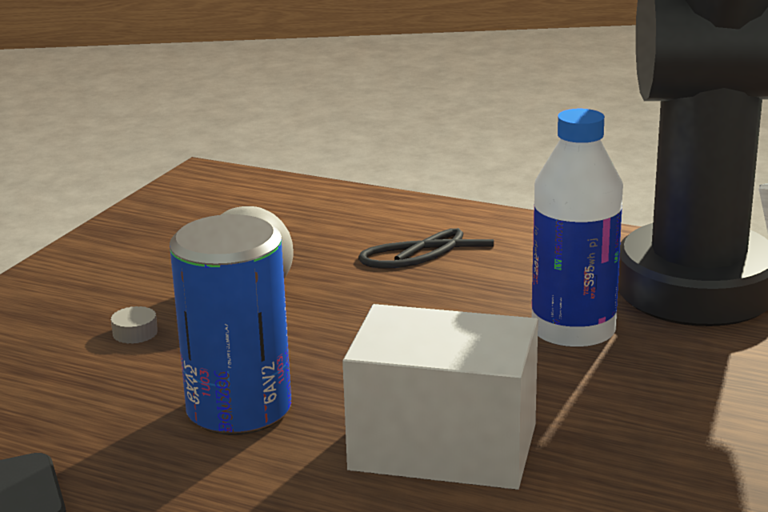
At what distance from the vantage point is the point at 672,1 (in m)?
0.878

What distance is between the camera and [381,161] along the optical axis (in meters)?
3.132

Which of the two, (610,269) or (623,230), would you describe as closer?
(610,269)

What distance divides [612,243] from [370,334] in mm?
201

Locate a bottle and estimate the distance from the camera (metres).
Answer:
[577, 235], 0.894 metres

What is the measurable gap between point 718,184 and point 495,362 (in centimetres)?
25.7

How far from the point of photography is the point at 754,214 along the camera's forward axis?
2.806m

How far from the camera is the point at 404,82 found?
3.662m

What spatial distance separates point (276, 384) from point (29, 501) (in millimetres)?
160

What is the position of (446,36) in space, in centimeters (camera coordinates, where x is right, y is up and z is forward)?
(18.3, 64.9, 404.9)

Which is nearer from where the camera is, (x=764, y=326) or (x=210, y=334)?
(x=210, y=334)

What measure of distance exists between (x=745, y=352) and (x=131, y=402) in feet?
1.330

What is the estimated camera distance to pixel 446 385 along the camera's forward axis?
76.0 cm

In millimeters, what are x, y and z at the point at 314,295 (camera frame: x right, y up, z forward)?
(-52, -29, 1009)

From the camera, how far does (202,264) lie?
2.581ft

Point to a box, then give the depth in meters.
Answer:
[442,395], 0.763 meters

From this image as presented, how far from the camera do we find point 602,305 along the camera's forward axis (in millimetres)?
920

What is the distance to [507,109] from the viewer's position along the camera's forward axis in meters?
3.439

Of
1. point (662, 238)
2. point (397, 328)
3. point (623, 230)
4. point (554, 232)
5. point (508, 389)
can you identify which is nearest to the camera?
point (508, 389)
